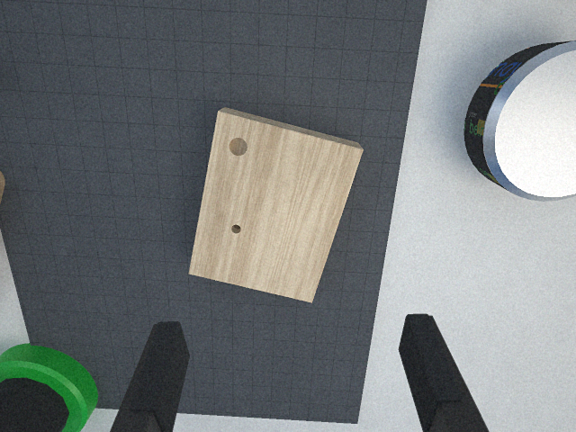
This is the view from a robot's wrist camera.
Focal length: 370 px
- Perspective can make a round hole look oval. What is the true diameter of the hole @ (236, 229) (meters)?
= 0.006
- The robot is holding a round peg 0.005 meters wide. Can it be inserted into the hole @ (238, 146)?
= Yes.
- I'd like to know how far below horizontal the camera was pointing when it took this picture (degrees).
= 68
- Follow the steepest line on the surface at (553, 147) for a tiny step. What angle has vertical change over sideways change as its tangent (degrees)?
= 0
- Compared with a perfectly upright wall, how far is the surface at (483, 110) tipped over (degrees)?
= 0
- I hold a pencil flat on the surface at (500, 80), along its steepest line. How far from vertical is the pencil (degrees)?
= 1
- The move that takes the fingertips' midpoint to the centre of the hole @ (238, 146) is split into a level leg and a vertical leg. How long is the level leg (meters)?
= 0.054
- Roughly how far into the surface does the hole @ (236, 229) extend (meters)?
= 0.007
